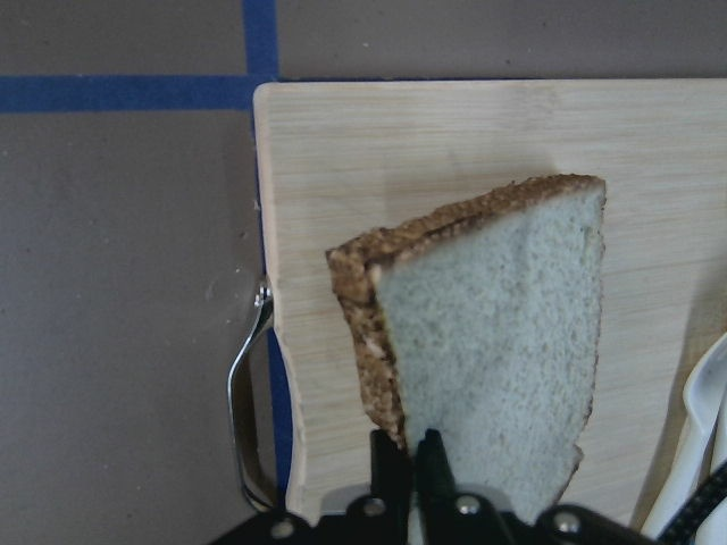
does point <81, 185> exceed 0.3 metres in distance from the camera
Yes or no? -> no
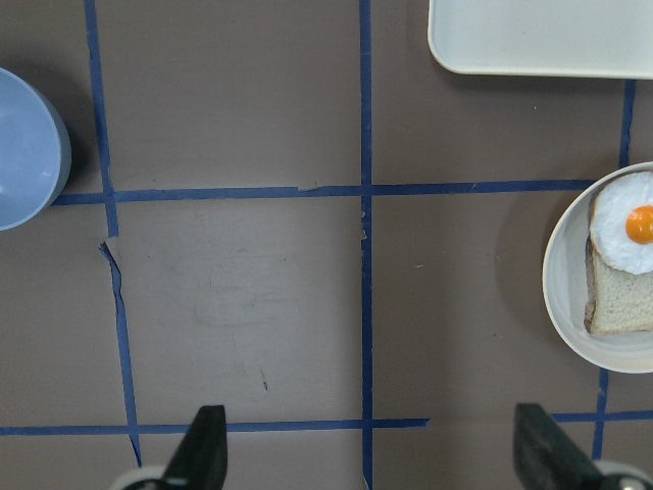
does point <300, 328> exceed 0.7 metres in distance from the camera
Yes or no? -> no
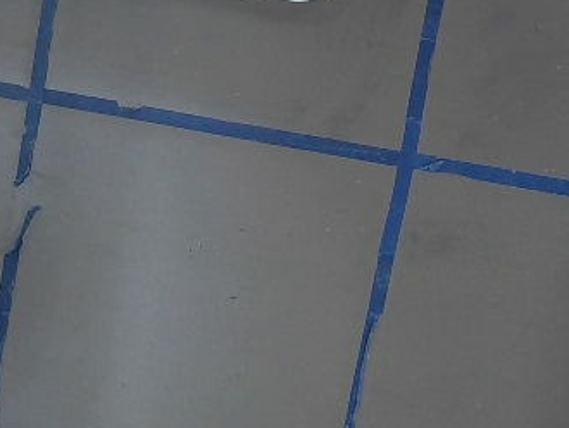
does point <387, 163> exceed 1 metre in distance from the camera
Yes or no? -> no
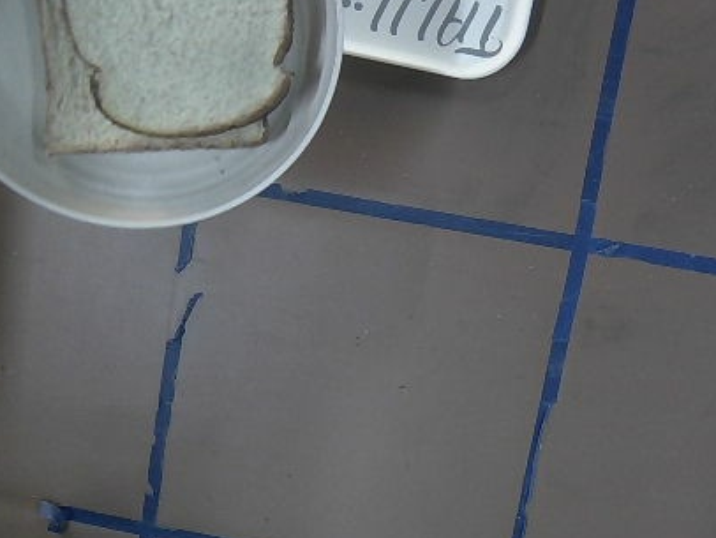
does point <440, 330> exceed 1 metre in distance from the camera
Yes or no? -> no
